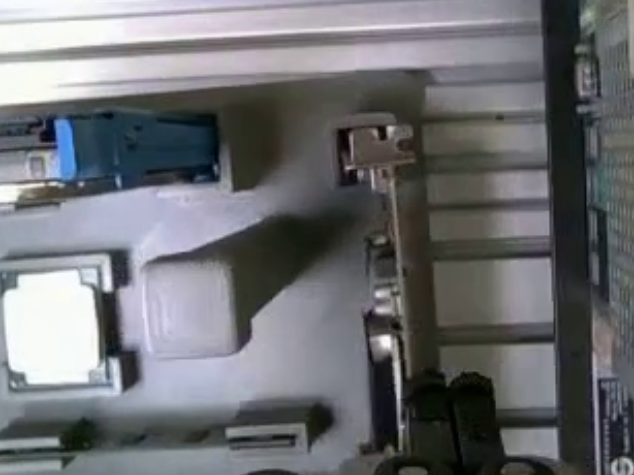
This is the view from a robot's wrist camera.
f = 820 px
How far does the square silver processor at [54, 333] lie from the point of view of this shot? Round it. About 36 centimetres.
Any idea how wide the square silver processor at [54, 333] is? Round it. About 5 centimetres.
